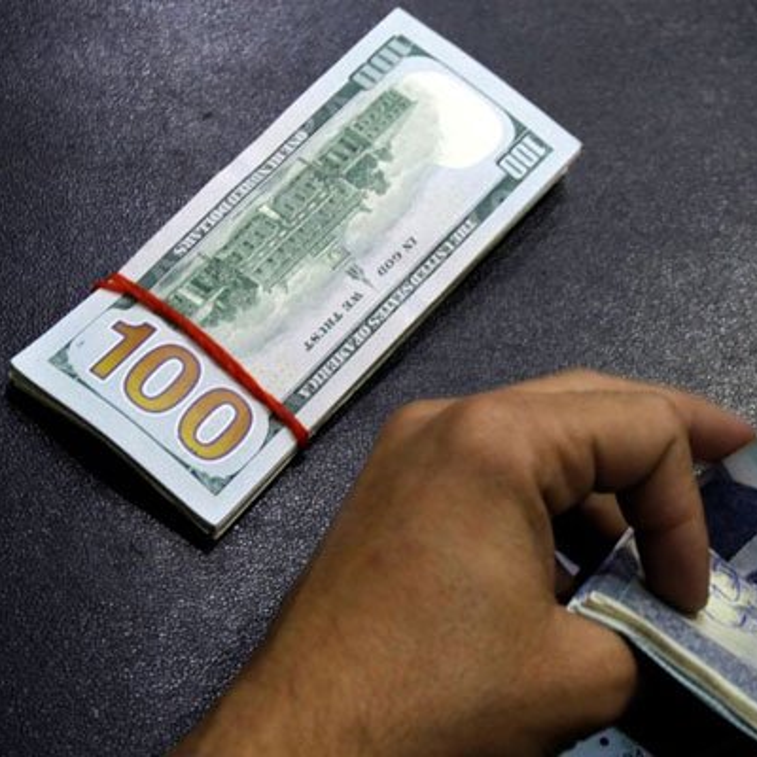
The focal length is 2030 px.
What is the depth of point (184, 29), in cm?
58.3
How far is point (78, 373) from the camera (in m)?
0.535
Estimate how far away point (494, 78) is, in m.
0.577
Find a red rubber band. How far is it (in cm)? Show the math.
Location: (209, 349)
Edge pixels: (114, 273), (307, 432)
Size in the image = √((307 - 114)² + (432 - 273)²) = 250 px
True size ≈ 6.7 cm
Depth = focal length × true size / size in the image = 2030 × 6.7 / 250 = 54.4 cm
